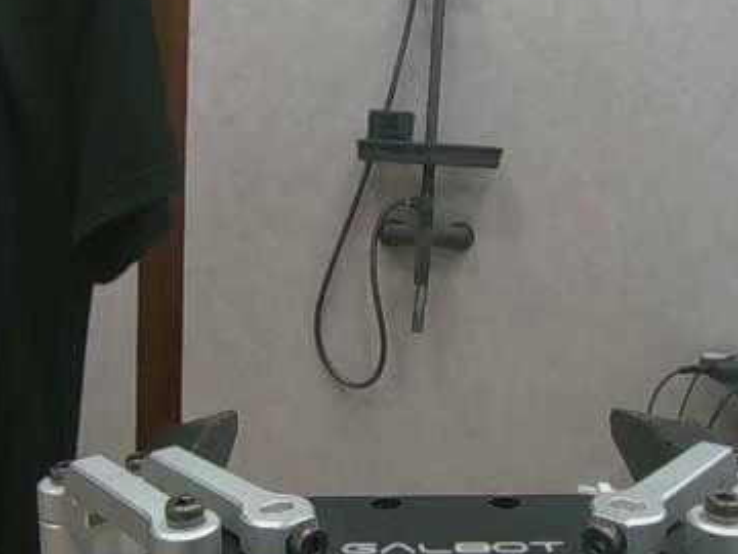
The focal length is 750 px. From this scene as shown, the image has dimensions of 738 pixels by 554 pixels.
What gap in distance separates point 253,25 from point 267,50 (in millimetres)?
54

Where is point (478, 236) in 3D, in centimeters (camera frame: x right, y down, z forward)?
(21.1, -8.0, 143.6)

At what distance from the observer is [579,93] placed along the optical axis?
1372 millimetres

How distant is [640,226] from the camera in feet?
4.609

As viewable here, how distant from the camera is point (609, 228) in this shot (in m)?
1.410

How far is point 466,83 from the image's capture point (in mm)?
1386

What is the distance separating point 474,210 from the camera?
4.682 ft

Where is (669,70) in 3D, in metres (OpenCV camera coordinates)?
(0.556, -0.383, 1.352)

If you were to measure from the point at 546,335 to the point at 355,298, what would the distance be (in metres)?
0.377

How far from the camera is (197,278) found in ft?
4.854

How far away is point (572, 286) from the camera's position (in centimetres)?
143.5

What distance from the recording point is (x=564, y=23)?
1.351 m

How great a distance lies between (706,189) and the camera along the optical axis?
138.3cm

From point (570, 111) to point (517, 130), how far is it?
0.104 meters

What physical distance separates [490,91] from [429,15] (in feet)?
0.601

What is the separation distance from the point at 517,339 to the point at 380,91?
54.8cm

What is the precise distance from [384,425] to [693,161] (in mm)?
783

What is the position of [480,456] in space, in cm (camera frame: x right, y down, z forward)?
(22.2, 35.3, 151.0)
